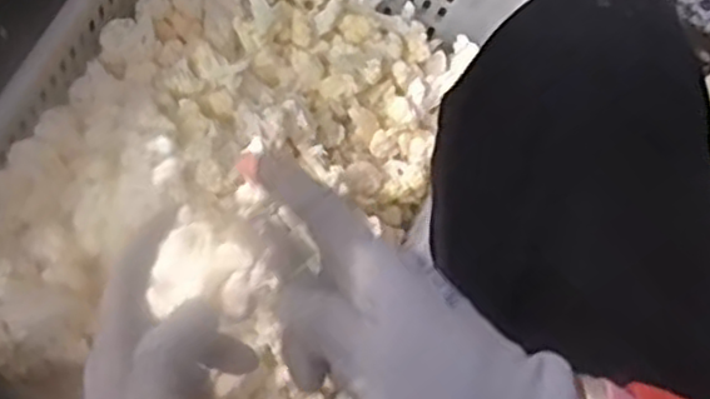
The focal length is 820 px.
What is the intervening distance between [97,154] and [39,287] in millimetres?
123

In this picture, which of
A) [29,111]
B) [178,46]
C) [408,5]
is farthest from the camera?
[408,5]

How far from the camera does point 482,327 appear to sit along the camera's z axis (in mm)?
355

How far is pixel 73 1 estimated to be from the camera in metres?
0.671

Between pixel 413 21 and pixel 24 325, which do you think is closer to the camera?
pixel 24 325

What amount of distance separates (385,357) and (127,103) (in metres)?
0.399

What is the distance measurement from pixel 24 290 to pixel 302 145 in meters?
0.255

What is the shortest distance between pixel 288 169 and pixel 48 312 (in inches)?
10.44

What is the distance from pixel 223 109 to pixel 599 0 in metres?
0.328

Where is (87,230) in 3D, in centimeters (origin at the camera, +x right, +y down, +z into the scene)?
(-20.3, 2.5, 59.7)

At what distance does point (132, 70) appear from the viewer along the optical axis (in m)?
0.700

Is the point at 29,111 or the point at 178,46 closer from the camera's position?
the point at 29,111

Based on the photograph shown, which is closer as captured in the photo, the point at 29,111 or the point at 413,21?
the point at 29,111

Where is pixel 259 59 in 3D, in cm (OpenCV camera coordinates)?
(-8.7, -12.7, 73.6)

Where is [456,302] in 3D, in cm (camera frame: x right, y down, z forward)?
(3.9, 4.2, 35.5)

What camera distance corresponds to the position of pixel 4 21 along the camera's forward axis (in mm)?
654

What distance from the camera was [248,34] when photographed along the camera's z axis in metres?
0.740

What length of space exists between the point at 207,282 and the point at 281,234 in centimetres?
4.7

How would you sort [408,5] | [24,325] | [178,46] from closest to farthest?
[24,325] < [178,46] < [408,5]

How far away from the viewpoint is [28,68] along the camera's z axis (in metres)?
0.636

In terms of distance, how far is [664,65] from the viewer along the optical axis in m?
0.470

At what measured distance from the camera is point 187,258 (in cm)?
36.9

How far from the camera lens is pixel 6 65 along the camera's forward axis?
663mm
